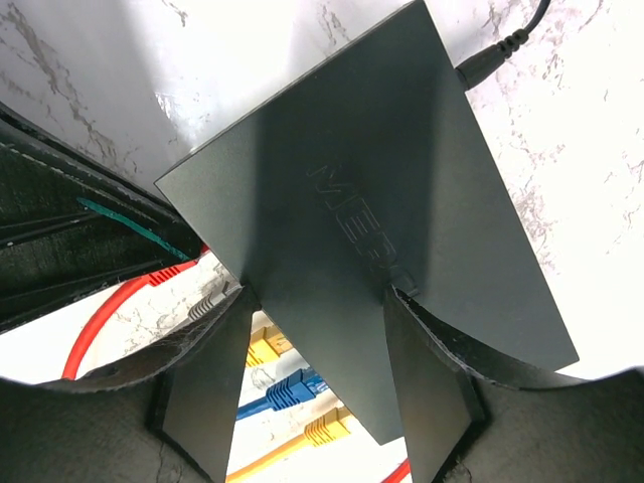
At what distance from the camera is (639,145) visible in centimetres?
15.3

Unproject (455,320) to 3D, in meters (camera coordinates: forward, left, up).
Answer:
(0.157, -0.054, -0.031)

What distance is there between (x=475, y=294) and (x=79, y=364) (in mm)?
179

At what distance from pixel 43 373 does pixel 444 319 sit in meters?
0.20

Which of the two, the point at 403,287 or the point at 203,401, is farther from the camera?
the point at 403,287

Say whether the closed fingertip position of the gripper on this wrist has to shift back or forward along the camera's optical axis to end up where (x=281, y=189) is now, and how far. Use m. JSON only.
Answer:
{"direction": "back", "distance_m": 0.018}

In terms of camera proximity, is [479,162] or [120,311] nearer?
[479,162]

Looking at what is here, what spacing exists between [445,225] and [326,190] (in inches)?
1.73

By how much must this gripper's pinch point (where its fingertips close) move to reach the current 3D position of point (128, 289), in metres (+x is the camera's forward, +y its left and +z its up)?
(0.019, 0.080, 0.001)

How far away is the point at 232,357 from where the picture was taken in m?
0.12

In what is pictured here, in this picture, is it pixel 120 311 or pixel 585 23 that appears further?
pixel 120 311

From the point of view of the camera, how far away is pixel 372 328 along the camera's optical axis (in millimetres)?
158

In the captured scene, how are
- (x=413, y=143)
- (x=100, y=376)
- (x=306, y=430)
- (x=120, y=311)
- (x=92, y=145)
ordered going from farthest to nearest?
(x=306, y=430) > (x=120, y=311) > (x=92, y=145) > (x=413, y=143) > (x=100, y=376)

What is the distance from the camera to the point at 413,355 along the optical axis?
104 millimetres

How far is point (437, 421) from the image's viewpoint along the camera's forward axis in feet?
0.27

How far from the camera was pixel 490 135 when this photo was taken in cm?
15.0

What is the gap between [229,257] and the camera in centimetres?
14.2

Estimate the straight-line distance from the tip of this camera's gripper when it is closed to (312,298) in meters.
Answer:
0.002

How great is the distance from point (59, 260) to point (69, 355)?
86 mm

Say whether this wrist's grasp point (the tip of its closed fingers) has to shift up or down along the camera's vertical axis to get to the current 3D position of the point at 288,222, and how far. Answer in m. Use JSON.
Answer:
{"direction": "up", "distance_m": 0.028}

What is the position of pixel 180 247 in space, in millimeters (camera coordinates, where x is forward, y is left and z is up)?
(141, 50, -2)

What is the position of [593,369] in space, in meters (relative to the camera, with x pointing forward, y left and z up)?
(0.207, -0.145, -0.068)

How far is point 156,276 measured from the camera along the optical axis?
0.16 m

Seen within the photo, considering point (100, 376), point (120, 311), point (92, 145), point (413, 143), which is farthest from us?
point (120, 311)

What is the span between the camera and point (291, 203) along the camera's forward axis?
0.438 feet

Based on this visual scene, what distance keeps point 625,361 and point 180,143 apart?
9.54 inches

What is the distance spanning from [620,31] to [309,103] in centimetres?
11.3
